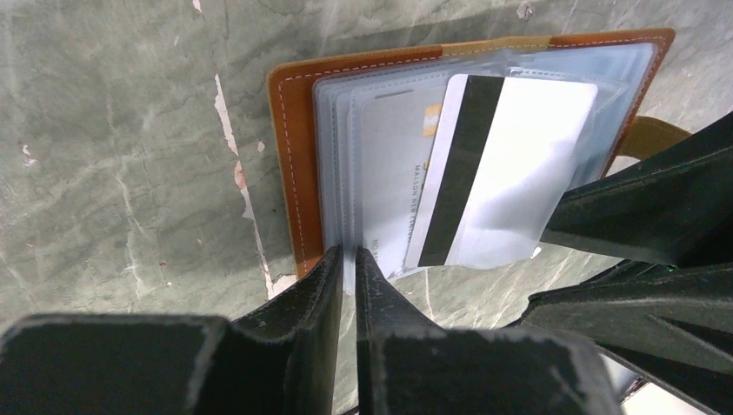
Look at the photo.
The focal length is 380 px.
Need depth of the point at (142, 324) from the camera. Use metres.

0.034 m.

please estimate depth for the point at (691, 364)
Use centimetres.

12.7 cm.

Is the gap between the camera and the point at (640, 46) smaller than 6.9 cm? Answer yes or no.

No.

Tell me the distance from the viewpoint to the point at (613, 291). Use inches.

4.6 in.

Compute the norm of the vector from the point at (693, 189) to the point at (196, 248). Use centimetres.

18.2 cm.

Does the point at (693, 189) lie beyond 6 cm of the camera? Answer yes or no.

Yes.

